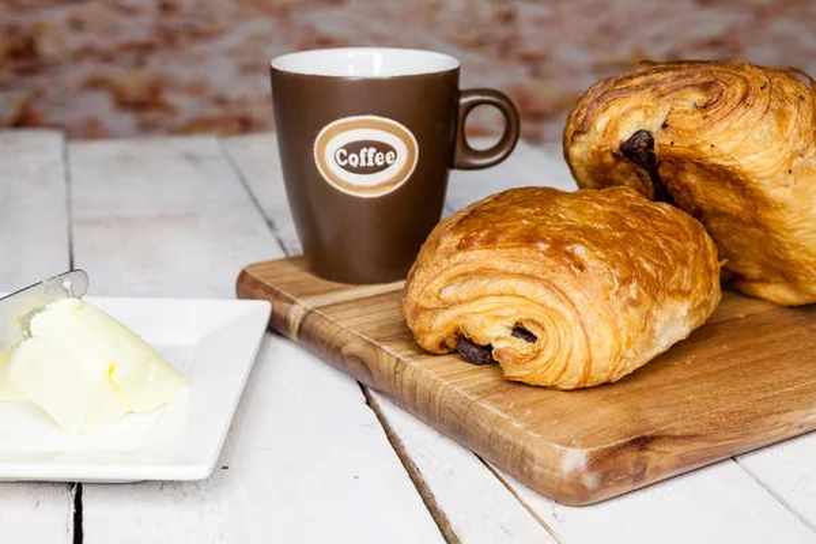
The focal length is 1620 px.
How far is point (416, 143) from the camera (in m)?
0.676
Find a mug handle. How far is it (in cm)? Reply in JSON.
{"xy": [497, 150], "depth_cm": 71.6}
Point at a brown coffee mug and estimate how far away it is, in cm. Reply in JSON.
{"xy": [373, 151], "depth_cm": 66.8}
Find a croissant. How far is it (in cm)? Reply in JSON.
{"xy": [563, 283], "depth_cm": 57.7}
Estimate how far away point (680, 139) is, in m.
0.623
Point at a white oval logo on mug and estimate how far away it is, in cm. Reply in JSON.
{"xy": [366, 155], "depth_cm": 66.8}
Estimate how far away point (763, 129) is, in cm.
61.2
